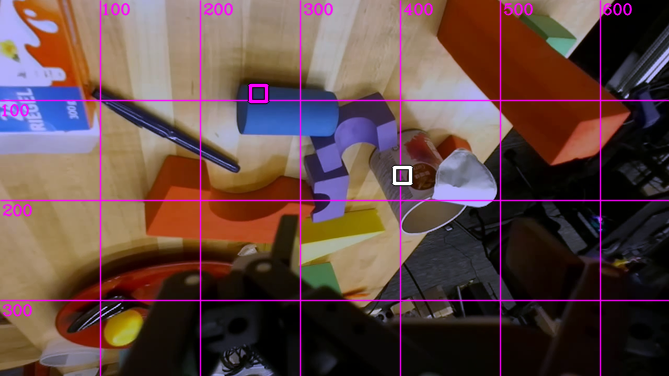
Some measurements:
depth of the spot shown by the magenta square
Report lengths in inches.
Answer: 11.4 inches
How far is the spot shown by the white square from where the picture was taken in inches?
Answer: 15.3 inches
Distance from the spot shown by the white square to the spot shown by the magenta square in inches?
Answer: 6.7 inches
